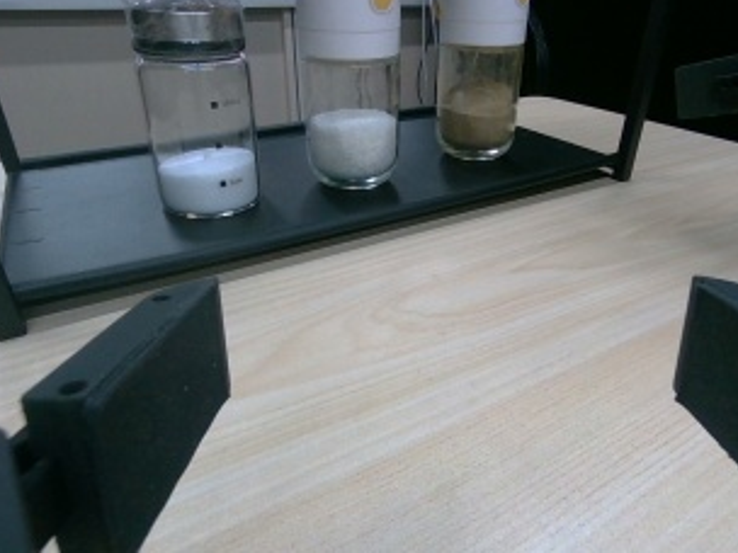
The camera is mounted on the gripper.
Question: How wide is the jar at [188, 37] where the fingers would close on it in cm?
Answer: 5.4

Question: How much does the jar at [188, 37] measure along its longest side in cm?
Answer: 10.7

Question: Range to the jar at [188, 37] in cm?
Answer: 25.1

